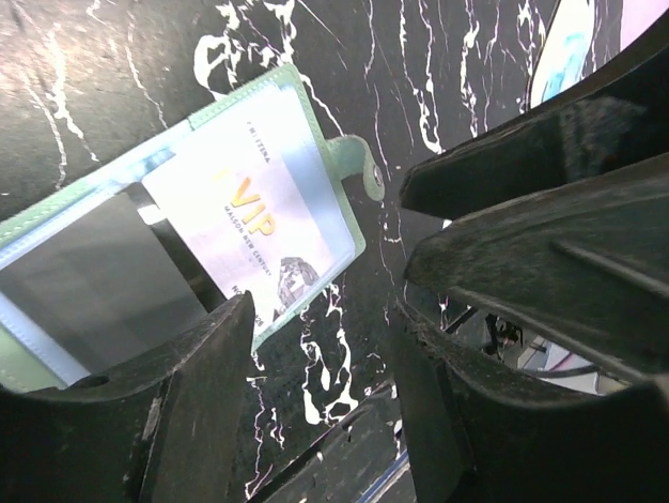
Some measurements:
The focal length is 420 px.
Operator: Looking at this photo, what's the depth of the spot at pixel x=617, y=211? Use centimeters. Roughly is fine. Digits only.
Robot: 9
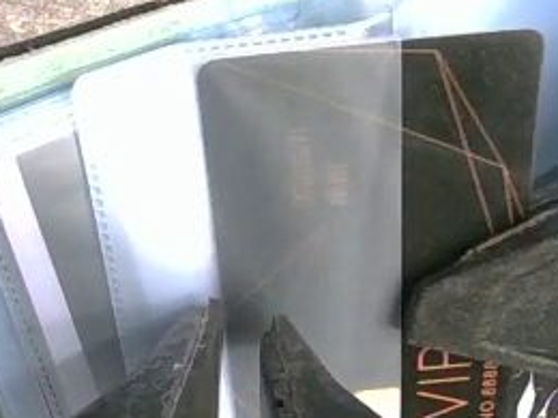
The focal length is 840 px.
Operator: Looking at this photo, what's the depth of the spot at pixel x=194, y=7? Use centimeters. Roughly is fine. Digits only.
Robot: 13
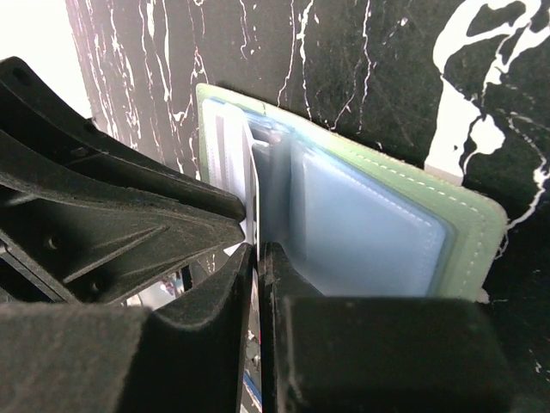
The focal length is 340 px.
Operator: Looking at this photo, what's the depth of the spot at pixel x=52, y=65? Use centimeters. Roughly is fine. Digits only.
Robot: 51
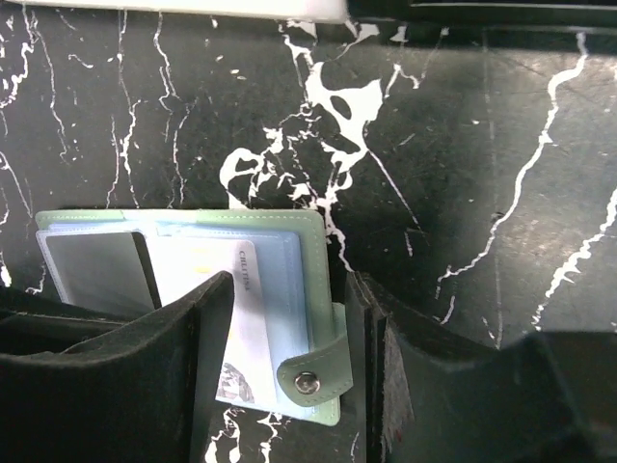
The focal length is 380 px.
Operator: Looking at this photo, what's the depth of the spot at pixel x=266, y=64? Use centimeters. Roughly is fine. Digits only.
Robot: 14
